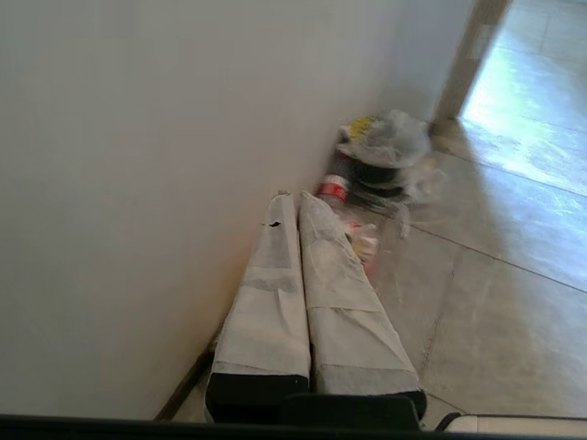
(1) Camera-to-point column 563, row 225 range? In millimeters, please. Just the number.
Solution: 1128
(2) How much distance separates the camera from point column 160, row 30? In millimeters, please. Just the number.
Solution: 354
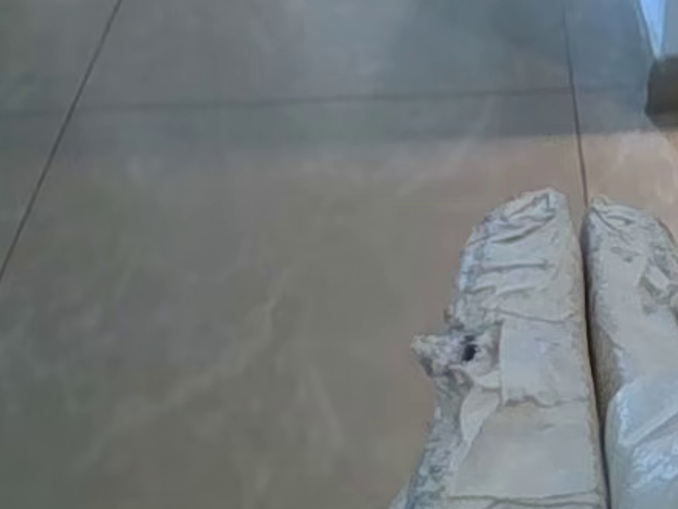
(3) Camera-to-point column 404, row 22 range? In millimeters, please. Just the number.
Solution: 1366
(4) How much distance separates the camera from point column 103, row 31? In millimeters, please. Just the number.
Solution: 1439
